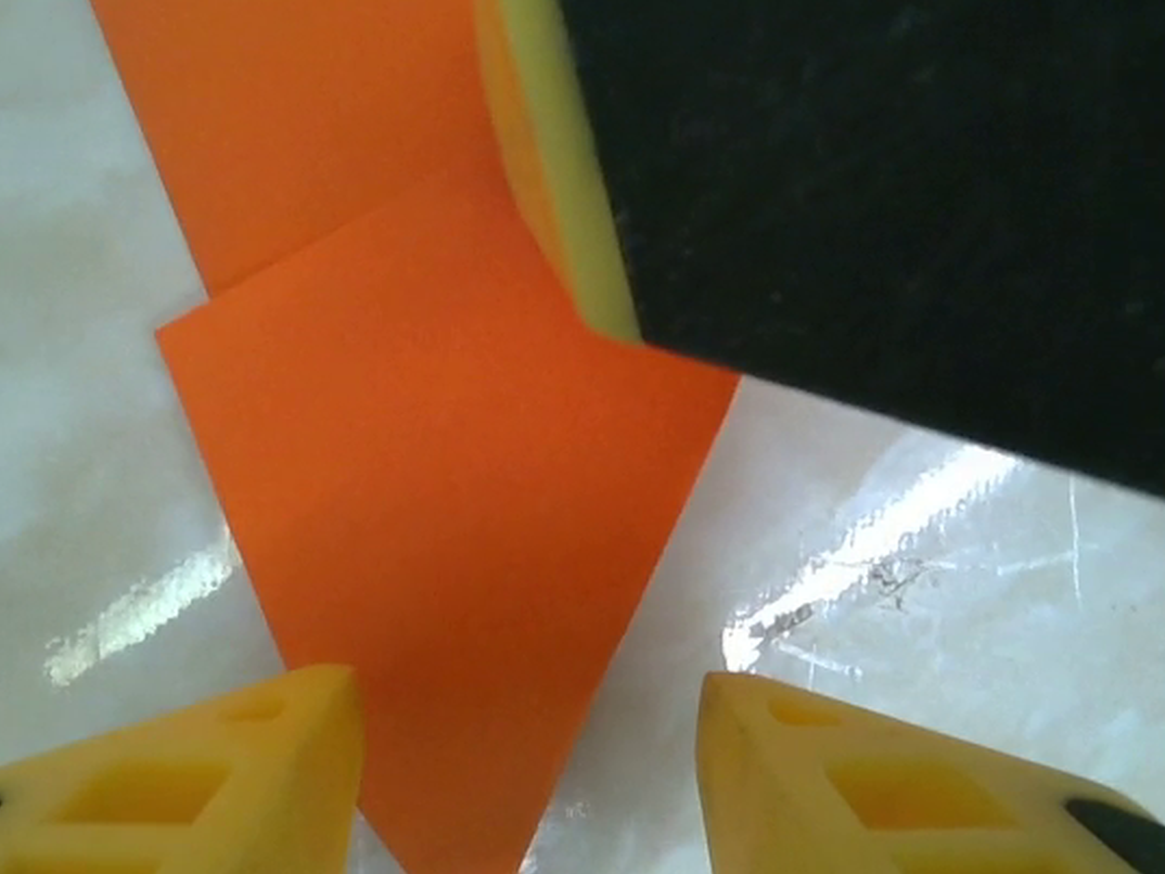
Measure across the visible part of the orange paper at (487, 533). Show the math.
Physical size: about 6.6 cm
Edges: (279, 643), (722, 410)
Apparent size = sqrt((722 - 279)^2 + (643 - 410)^2) = 501 px
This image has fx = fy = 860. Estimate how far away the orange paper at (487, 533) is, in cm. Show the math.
Distance from the camera = focal length * physical size / apparent size = 860 * 6.6 / 501 = 11.3 cm
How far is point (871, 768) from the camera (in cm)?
7.0
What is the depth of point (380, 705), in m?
0.110
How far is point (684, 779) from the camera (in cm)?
11.6
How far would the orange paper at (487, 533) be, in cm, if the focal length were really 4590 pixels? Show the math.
Distance from the camera = focal length * physical size / apparent size = 4590 * 6.6 / 501 = 60.5 cm
